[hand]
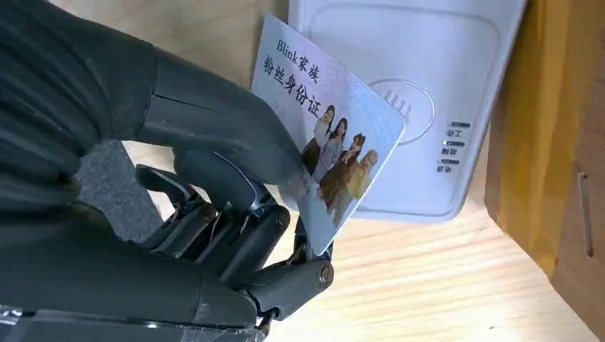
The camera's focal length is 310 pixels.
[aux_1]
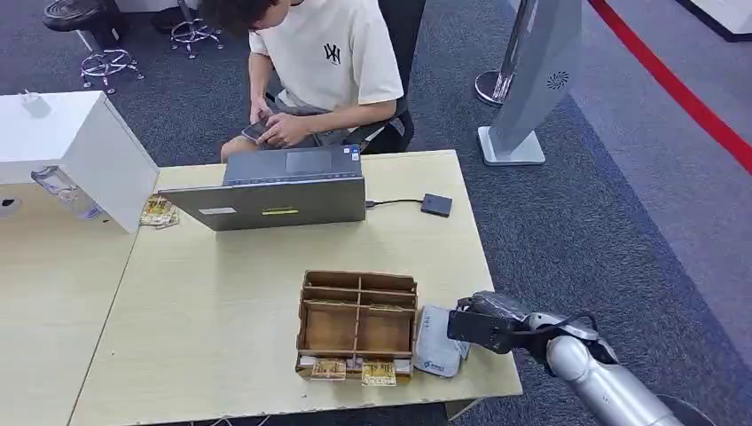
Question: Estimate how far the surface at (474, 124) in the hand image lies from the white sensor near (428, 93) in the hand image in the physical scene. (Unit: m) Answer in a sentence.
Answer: Measured in 3D, the distance from the white sensor near (428, 93) in the hand image to the surface at (474, 124) in the hand image is 0.030 m.

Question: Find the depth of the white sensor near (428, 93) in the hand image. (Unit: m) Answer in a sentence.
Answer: Measured from the camera, the white sensor near (428, 93) in the hand image is 0.156 m away.

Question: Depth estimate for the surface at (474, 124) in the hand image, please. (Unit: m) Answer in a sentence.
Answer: The depth of the surface at (474, 124) in the hand image is 0.160 m.

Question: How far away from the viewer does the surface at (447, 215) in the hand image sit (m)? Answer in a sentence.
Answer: The camera is separated from the surface at (447, 215) in the hand image by 0.185 m.

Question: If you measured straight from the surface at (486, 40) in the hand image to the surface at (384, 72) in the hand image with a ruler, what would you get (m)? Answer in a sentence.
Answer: Between the surface at (486, 40) in the hand image and the surface at (384, 72) in the hand image, the distance is 0.048 m.

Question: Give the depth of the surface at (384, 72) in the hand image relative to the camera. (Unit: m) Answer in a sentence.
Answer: The photo places the surface at (384, 72) in the hand image at a depth of 0.154 m.

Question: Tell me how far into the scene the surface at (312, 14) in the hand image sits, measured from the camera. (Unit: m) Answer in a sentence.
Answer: Seen from the camera, the surface at (312, 14) in the hand image lies at a depth of 0.146 m.

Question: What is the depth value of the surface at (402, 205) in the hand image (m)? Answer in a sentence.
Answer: As far as I can tell, the surface at (402, 205) in the hand image is 0.184 m from the camera.

